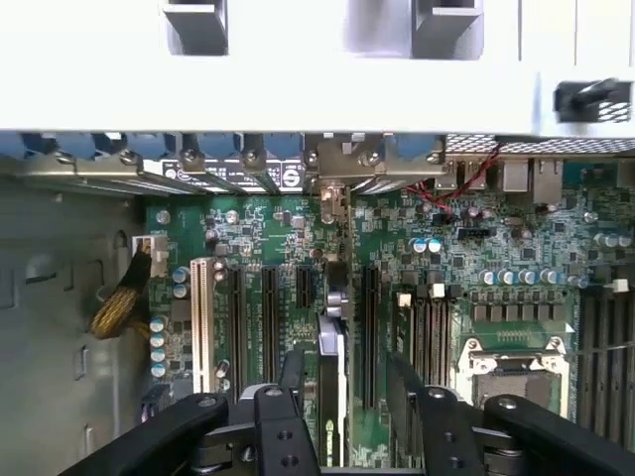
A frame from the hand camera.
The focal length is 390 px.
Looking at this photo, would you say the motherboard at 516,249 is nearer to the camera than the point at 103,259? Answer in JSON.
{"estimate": false}
